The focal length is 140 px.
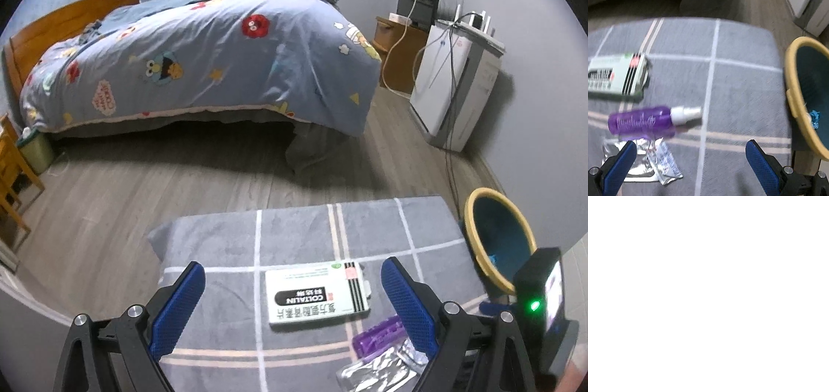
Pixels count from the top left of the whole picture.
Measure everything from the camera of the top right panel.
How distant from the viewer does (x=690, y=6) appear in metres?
0.539

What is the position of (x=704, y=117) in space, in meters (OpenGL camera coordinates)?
(-0.005, -0.027, -0.183)

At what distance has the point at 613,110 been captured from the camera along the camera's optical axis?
17.6cm

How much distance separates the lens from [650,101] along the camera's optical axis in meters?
0.186

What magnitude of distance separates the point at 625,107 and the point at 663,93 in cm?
6.6

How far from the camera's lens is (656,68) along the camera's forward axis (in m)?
0.205

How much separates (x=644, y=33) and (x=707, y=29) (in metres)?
0.127

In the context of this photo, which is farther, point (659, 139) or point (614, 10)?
point (614, 10)

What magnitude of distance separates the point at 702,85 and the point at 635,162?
14.6 cm

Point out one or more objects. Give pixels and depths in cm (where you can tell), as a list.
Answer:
- white medicine box [615,76]: 17.6 cm
- purple spray bottle [646,123]: 15.0 cm
- grey checked cloth [737,93]: 19.8 cm
- yellow-rimmed teal bin [823,101]

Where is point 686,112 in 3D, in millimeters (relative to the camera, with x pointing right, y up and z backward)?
(-26, -17, -163)

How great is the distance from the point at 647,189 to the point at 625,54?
0.705ft

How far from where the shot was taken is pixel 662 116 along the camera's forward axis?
0.511 feet

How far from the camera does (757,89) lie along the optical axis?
0.661 feet

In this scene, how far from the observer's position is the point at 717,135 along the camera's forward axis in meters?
0.176

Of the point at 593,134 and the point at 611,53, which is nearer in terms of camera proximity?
the point at 593,134

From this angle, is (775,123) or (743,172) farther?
(775,123)

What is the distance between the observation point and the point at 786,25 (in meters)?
0.639
